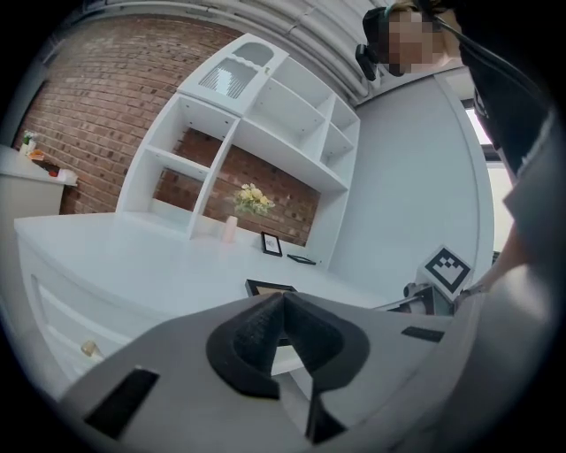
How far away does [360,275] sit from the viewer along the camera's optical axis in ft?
2.62

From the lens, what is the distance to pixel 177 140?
1.596 feet

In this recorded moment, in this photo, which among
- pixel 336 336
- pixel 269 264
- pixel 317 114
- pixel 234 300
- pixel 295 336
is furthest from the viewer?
pixel 317 114

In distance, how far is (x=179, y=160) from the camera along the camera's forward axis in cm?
35.3

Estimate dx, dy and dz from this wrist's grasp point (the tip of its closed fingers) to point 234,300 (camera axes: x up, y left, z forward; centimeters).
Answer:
(-6.8, 8.3, 8.1)

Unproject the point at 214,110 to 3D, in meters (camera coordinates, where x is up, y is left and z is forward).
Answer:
(0.435, 0.255, 0.380)

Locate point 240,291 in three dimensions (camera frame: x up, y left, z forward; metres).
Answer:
(-0.123, 0.077, 0.225)

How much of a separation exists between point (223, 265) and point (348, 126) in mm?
1233

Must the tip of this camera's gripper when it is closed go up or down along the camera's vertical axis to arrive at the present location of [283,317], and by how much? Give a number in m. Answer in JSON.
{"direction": "down", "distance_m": 0.020}

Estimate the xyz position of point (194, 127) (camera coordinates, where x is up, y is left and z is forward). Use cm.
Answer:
(48.5, 43.8, 50.8)

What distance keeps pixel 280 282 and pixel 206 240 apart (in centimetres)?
34.0

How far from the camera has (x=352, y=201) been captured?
103.6cm

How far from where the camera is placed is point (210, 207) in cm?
68.5

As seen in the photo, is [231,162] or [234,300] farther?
[231,162]

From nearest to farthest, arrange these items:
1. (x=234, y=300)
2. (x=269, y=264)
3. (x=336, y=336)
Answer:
(x=336, y=336) → (x=234, y=300) → (x=269, y=264)

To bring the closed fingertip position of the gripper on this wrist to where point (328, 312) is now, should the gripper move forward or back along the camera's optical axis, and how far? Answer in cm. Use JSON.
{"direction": "back", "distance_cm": 4.7}

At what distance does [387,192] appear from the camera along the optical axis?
784mm

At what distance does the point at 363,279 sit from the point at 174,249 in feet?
3.26

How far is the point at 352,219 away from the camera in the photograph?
0.99 meters

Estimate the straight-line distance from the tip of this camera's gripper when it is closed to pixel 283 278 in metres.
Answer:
0.29

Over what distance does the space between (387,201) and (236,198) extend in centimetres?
96.9

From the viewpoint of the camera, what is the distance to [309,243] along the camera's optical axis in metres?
0.90

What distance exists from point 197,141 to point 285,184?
23.65 inches

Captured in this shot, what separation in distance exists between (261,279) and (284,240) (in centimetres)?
61.8

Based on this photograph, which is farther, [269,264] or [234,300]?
[269,264]

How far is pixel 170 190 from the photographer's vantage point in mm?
570

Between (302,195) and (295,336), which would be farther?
(302,195)
